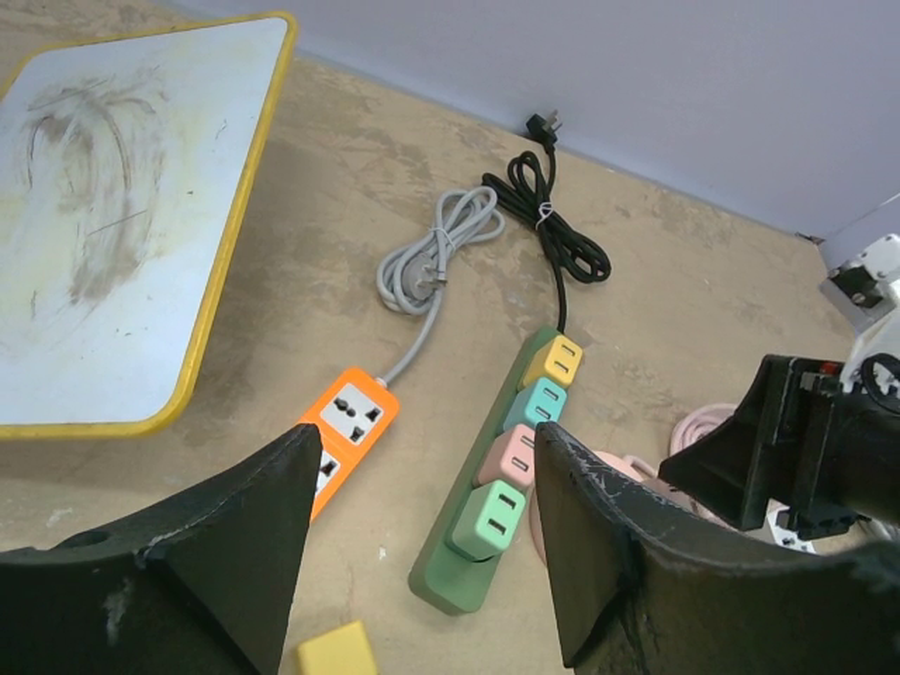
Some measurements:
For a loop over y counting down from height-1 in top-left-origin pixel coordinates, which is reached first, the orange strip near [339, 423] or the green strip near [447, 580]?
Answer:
the green strip
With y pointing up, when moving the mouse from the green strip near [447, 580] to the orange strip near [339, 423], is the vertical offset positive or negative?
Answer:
positive
